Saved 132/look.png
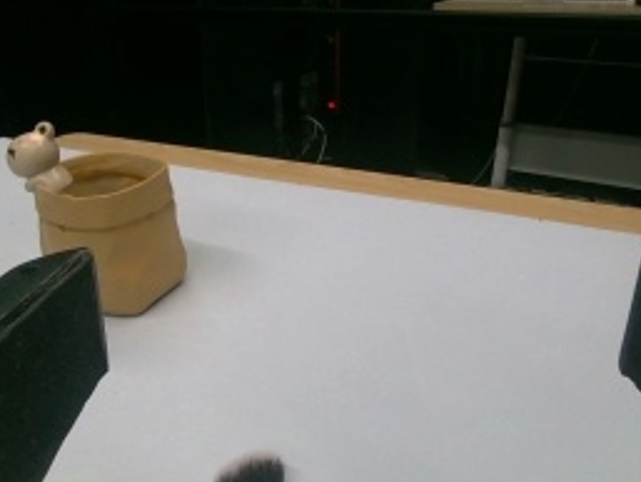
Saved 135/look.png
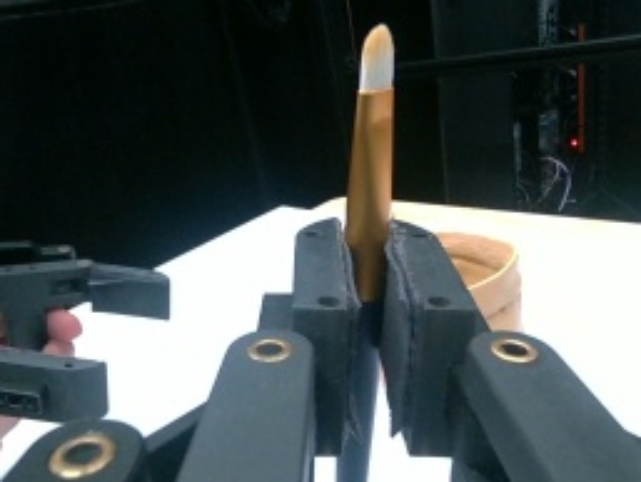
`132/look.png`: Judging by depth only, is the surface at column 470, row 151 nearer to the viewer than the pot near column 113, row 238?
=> no
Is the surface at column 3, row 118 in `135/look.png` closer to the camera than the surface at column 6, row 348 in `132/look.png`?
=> no
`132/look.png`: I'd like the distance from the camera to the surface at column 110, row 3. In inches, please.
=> 55.3 inches
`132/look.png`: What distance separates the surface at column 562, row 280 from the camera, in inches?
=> 13.0 inches
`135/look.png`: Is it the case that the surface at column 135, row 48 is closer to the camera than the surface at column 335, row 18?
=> yes
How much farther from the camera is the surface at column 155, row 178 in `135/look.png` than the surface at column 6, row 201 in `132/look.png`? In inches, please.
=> 32.5 inches
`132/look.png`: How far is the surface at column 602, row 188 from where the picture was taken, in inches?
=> 63.0 inches
